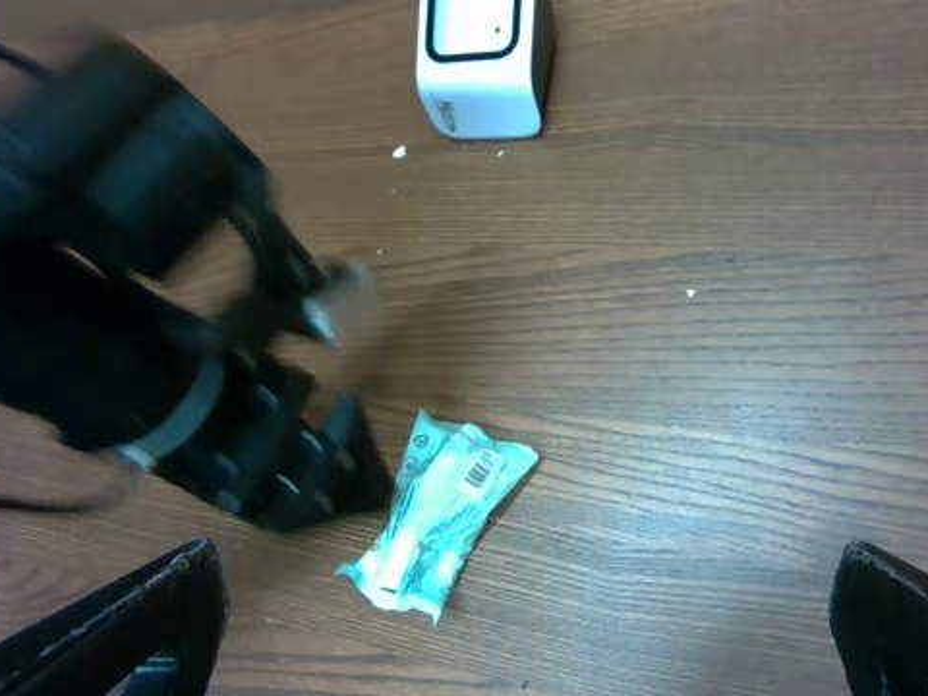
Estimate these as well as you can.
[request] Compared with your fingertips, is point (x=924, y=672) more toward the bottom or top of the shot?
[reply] bottom
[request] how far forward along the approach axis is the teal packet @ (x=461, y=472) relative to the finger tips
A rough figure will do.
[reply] 10 inches
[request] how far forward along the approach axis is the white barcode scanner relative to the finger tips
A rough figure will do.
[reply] 16 inches
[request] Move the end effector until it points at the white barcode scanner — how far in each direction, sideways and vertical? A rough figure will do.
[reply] left 1 inch; up 3 inches
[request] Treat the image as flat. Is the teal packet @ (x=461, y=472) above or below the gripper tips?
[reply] above
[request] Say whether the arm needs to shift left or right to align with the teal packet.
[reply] left
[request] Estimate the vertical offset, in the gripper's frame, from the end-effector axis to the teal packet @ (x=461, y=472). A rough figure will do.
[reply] down 6 inches
